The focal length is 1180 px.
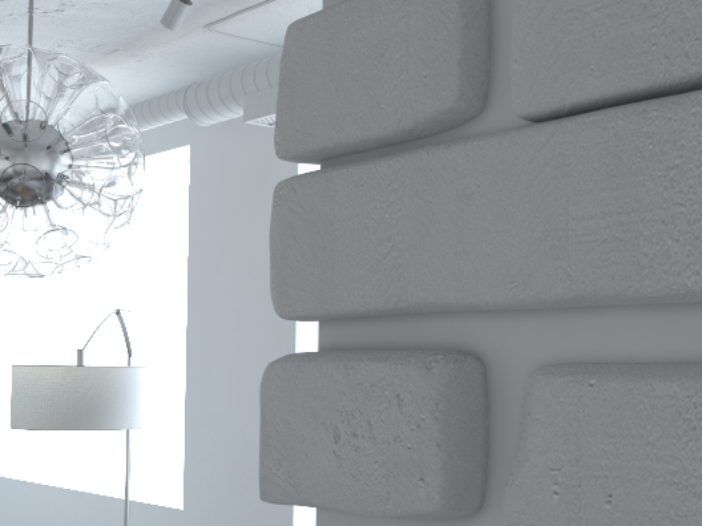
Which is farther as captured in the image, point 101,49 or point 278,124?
point 101,49

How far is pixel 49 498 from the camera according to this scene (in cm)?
877

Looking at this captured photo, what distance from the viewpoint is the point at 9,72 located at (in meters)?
2.76

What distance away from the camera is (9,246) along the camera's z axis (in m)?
2.75

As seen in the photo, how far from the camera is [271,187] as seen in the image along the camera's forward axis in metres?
6.76

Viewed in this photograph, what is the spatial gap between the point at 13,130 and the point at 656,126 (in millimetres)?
2432

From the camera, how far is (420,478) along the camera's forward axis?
42 cm

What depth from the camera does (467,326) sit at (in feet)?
1.43

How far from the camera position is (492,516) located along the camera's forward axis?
1.37 ft

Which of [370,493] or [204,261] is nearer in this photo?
[370,493]

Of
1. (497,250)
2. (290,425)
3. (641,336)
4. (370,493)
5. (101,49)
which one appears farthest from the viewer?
(101,49)

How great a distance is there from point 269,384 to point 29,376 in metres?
3.38

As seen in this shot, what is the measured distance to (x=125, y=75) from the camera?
23.7ft

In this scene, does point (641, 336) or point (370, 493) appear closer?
point (641, 336)

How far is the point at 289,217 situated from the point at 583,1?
0.17m

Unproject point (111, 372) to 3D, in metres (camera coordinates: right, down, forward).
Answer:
(-0.75, 0.35, 3.73)

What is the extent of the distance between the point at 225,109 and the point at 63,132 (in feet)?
10.9

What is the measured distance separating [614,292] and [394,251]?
10 cm

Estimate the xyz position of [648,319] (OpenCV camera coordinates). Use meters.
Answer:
(0.09, 0.02, 0.37)

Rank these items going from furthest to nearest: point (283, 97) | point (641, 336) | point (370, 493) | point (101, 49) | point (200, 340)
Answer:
point (200, 340), point (101, 49), point (283, 97), point (370, 493), point (641, 336)

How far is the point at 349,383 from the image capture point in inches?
17.7

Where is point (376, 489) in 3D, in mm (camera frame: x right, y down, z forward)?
(10, 84, 432)

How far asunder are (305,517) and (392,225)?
6170 mm
